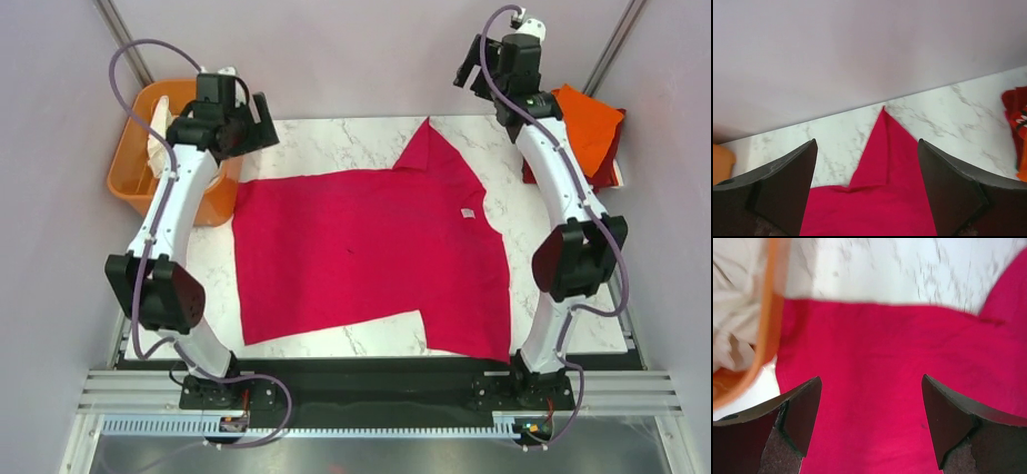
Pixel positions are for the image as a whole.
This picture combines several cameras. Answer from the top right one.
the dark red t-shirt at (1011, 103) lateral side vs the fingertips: right
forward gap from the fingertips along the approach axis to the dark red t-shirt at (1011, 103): 178 mm
